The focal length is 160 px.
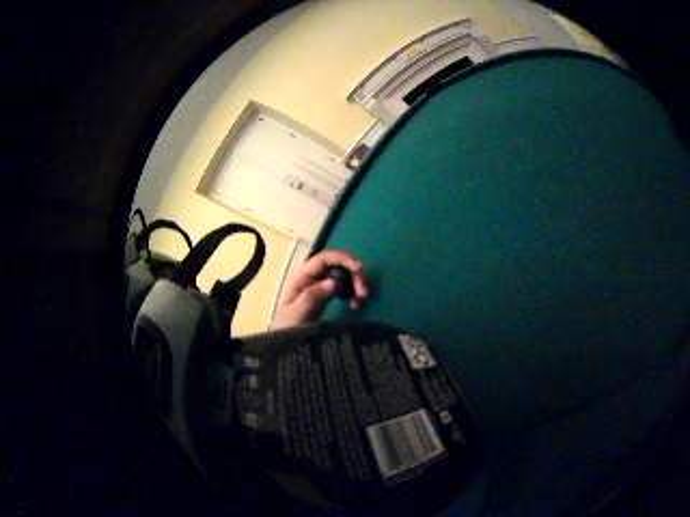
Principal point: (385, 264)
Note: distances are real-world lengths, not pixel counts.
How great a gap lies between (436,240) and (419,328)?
3.29 inches

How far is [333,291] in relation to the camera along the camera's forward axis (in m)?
0.17

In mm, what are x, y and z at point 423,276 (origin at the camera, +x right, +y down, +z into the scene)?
(35, 11, 147)

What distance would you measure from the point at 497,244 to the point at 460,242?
1.30 inches

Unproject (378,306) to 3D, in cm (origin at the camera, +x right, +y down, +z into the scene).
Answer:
(-0.8, 4.8, 17.9)

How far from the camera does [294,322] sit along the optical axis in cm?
14.1

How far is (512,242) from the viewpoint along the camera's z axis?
92 millimetres

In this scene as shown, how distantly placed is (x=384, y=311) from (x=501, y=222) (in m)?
0.14

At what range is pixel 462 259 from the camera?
0.12 m

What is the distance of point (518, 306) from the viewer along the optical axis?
0.07 m

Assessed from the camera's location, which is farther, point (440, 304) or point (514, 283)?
point (440, 304)

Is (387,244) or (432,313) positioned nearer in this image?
(432,313)

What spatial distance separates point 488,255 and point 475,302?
1.38 inches

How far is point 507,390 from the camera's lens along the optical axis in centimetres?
5.7

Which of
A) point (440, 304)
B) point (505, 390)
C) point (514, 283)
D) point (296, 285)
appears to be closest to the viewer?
point (505, 390)

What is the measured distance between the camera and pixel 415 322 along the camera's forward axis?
0.13 meters

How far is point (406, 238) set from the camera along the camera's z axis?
0.20 metres

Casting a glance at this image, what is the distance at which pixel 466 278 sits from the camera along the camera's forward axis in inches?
4.39

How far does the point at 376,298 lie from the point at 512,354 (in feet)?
0.48

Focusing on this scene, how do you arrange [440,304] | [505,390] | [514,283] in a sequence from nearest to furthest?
[505,390] → [514,283] → [440,304]

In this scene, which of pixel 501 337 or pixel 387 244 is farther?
pixel 387 244

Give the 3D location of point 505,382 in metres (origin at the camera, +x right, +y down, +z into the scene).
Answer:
(0.064, 0.064, 0.061)
